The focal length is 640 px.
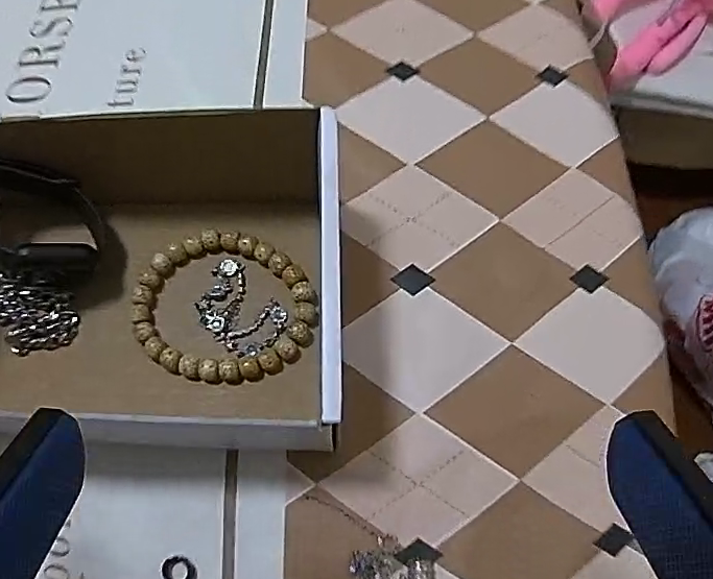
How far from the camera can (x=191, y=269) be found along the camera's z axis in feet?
0.933

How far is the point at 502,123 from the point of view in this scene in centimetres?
32.0

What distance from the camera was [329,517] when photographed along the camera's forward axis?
249 millimetres

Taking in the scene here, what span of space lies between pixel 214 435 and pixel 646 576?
19.0cm

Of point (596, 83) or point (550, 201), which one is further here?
point (596, 83)

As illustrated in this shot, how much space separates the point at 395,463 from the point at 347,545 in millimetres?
39

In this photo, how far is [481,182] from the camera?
30.7 cm

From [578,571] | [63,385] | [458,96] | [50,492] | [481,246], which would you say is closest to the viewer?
[50,492]

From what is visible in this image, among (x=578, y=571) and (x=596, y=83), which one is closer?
(x=578, y=571)

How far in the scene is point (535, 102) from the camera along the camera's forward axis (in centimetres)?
32.6

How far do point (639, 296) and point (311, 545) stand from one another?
0.185 meters

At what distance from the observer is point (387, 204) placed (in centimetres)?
30.1

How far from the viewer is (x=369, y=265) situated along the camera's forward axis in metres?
0.290

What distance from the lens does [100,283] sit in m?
0.281

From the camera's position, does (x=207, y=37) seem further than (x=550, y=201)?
Yes

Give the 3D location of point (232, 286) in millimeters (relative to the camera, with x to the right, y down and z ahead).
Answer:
(-55, -1, 282)

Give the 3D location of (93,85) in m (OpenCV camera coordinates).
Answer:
(-0.147, -0.112, 0.325)

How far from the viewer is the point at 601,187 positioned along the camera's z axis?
0.307 metres

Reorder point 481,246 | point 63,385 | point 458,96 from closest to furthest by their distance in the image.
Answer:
point 63,385 → point 481,246 → point 458,96

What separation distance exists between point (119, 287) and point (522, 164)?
20.4 centimetres

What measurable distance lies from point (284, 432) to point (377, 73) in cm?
20.6

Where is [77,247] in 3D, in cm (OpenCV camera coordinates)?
(-11.7, -1.6, 25.3)

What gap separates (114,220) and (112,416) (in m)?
0.130
